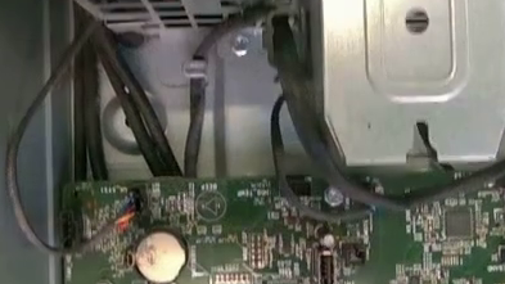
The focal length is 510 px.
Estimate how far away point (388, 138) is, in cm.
12.8
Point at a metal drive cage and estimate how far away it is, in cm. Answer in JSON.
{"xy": [416, 5], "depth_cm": 12.9}
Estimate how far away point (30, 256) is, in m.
0.180
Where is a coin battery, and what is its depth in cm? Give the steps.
Location: (159, 255)
Edges: (148, 280), (171, 233)
Apparent size = √((171 - 148)² + (280 - 233)²) = 52 px
Real size ≈ 2.1 cm
Depth = focal length × real size / apparent size = 510 × 2.1 / 52 = 20.6 cm
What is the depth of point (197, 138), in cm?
22.0
